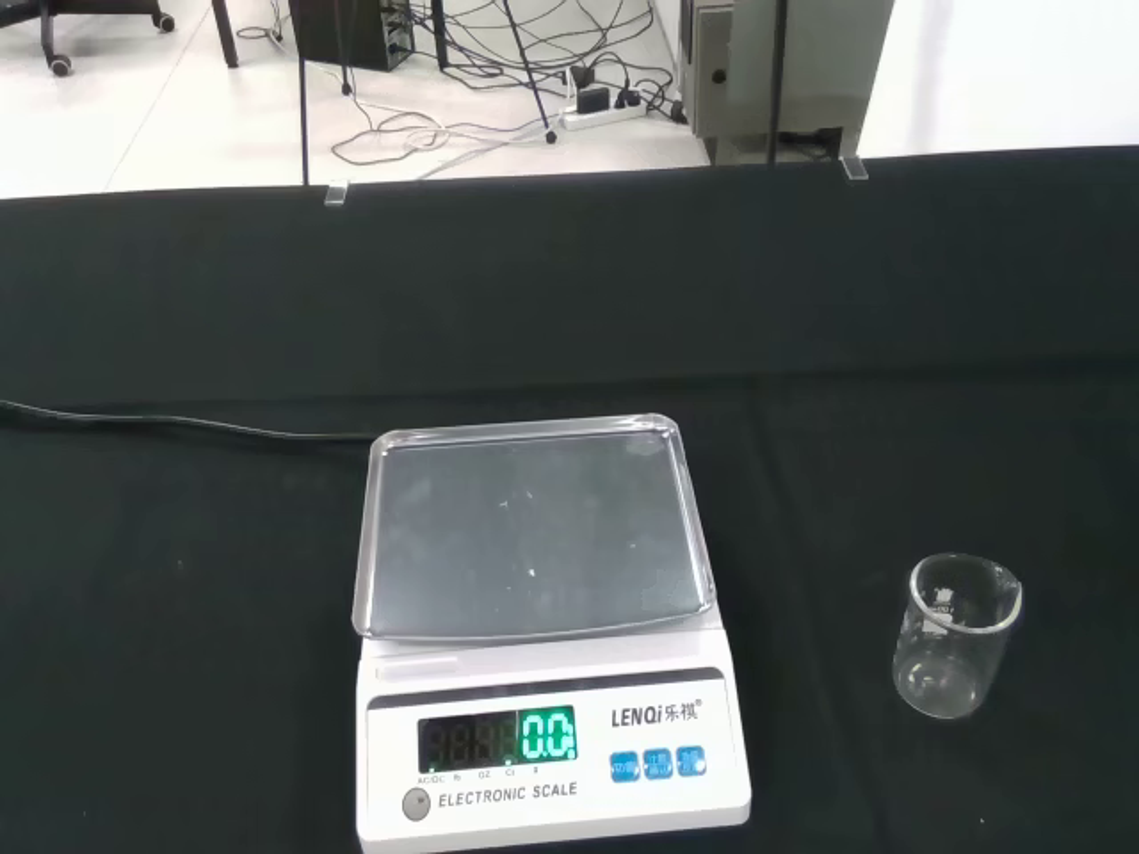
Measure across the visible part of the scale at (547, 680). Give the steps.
Real span ≈ 18.3 cm
Edges: (362, 646), (720, 616)
Span in pixels = √((720 - 362)² + (646 - 616)²) = 359 px
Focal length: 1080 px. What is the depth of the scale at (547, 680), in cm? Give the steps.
Distance = focal length × real span / span in pixels = 1080 × 18.3 / 359 = 55.1 cm
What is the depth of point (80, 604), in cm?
65.0
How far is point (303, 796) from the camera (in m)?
0.552
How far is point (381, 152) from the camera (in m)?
2.521
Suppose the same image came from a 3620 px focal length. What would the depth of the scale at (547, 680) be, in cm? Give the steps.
Distance = focal length × real span / span in pixels = 3620 × 18.3 / 359 = 184.5 cm
